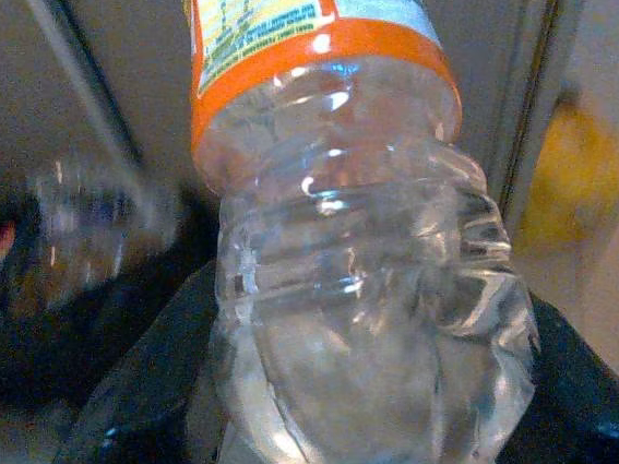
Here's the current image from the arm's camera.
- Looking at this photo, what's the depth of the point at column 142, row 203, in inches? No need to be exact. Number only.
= 28
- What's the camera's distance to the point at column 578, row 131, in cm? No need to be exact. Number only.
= 87
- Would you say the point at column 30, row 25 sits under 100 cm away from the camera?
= yes
